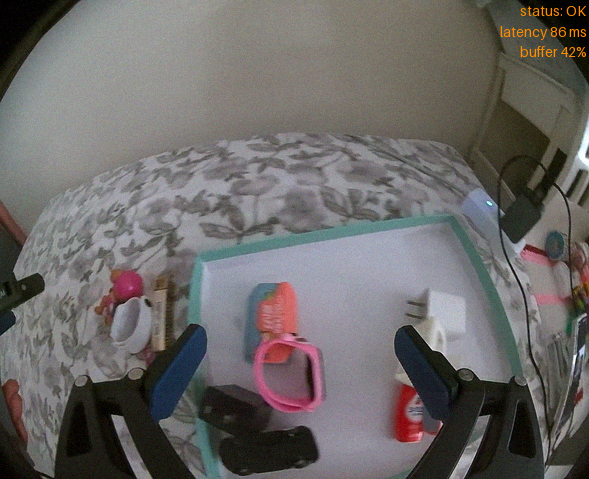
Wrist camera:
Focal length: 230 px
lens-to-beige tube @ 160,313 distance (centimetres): 19
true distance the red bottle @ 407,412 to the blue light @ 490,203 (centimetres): 30
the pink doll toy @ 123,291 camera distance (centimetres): 19
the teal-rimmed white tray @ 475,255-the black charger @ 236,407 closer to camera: black charger
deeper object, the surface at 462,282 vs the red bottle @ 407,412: surface at 462,282
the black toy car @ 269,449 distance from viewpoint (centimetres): 12
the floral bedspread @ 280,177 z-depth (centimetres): 31
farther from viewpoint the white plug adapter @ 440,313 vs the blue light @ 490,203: blue light
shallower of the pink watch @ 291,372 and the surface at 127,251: pink watch @ 291,372
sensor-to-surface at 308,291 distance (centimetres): 21
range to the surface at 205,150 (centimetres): 38
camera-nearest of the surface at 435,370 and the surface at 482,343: surface at 435,370
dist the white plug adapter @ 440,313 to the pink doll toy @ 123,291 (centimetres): 31
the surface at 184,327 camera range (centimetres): 20
